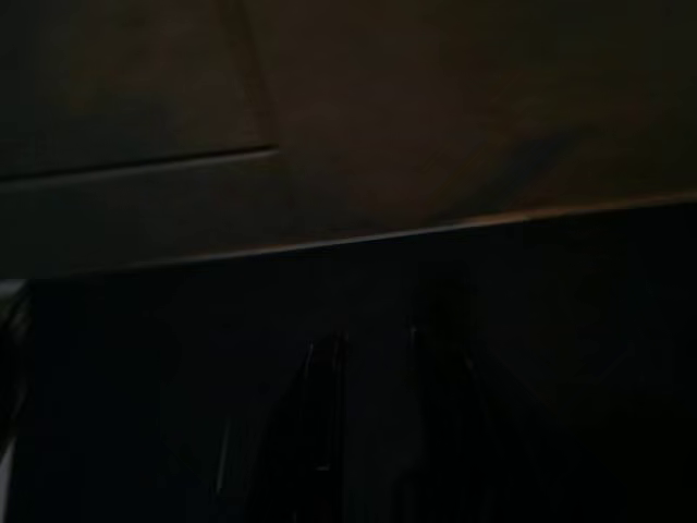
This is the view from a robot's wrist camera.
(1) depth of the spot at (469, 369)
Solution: Depth: 8.0 cm.
